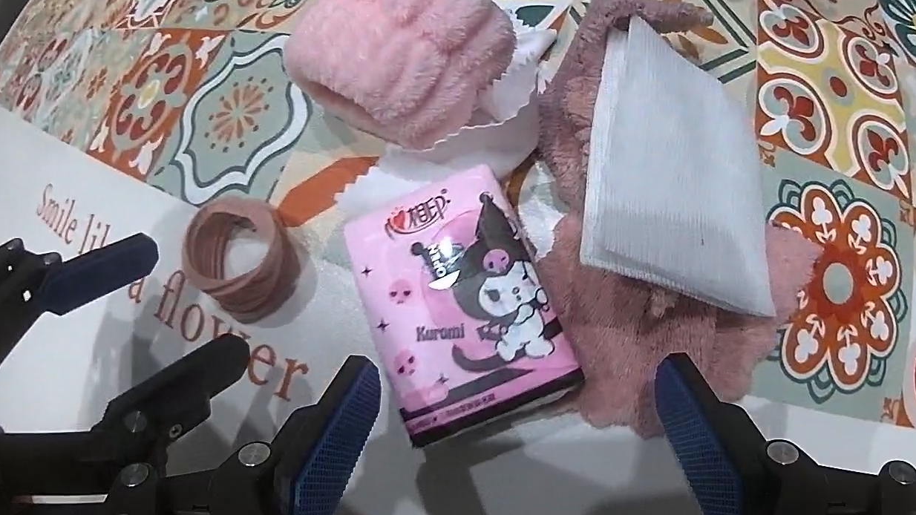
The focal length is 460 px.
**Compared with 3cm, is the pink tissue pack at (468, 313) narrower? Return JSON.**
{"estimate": false}

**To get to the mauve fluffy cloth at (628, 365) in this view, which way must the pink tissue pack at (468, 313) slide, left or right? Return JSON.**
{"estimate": "right"}

